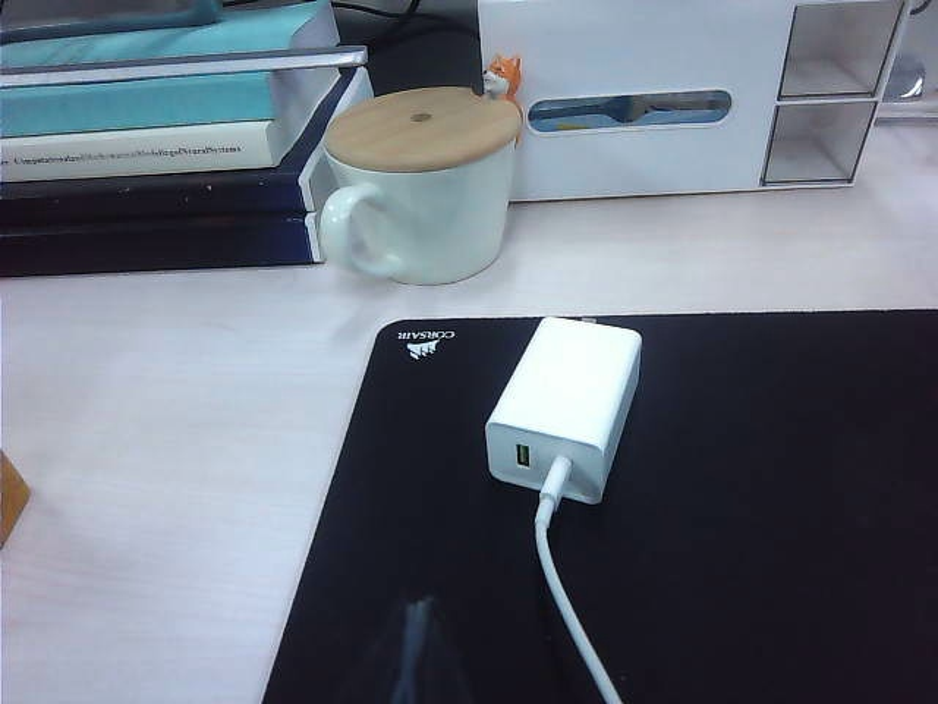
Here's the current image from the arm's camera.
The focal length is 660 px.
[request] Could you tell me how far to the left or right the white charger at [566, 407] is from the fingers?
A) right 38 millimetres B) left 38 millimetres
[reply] A
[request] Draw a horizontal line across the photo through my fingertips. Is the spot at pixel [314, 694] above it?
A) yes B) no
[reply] B
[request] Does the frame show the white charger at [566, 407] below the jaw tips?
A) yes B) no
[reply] B
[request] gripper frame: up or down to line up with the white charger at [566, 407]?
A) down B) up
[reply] A
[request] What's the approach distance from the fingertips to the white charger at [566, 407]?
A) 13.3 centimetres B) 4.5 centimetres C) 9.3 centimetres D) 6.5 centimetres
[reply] A
